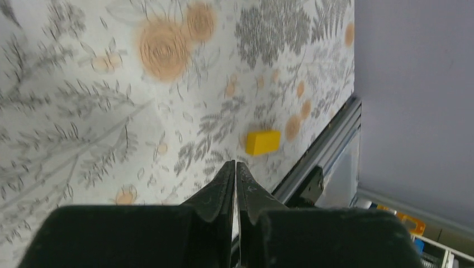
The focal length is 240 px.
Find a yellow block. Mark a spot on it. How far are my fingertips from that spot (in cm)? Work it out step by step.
Where the fingertips would meet: pixel (234, 166), depth ≈ 14.9 cm
Yellow block: pixel (262, 139), depth ≈ 27.9 cm
Ahead = object depth - fingertip depth = 27.9 - 14.9 = 13.0 cm
Right of the fingertips ≈ 3.0 cm
Down from the fingertips ≈ -1.5 cm
Total distance = √(ahead² + right² + down²) = √(13.0² + 3.0² + (-1.5)²) = 13.4 cm
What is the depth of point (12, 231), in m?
0.138
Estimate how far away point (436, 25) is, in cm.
38.7
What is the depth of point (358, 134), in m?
0.586
